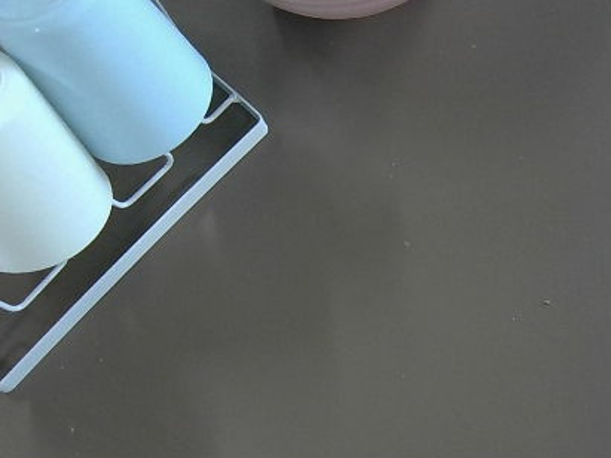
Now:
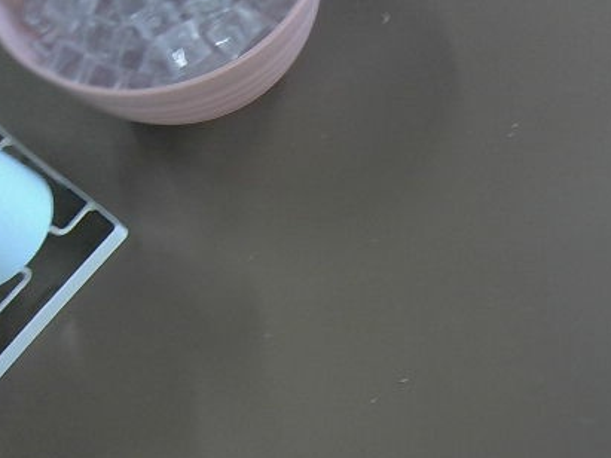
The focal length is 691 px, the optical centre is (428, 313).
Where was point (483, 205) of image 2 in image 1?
out of view
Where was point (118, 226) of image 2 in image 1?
[260, 121]
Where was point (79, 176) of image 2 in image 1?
[222, 67]
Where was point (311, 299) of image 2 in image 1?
[454, 210]
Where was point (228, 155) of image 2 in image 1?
[375, 55]
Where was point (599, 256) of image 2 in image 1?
out of view
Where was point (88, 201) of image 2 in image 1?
[231, 93]
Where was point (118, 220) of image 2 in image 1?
[260, 115]
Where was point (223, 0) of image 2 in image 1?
out of view
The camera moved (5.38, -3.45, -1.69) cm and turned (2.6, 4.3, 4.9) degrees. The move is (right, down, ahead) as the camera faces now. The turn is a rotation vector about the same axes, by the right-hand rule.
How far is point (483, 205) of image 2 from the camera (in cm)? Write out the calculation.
In image 1: out of view, so can't triangulate
Estimated depth ≈ 45.4 cm
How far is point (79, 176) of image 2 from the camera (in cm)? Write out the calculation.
In image 1: (222, 67)
Lens distortion: small
Without the rotation = (222, 67) rotated by (-2.6, -4.3, -4.9) degrees = (148, 117)
Shift in x = 148 - 79 = 69 px
Pixels from centre = 148 - 428 = -280 px
Depth = (focal length * move right - pixels from centre * move ahead) / shift = (691 * 5.38 - (-280) * (-1.69)) / 69 = (3717.58 - 473.2) / 69 = 3244.38 / 69 = 47.0 cm
